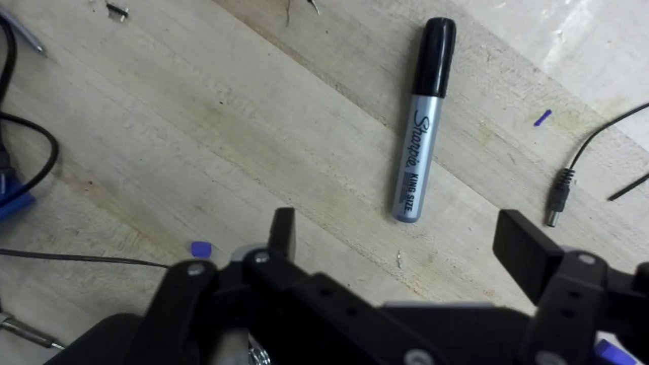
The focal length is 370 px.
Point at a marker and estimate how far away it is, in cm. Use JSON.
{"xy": [438, 38], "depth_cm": 23.5}
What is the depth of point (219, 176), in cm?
28.5
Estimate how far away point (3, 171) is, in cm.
27.8
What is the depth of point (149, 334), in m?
0.08
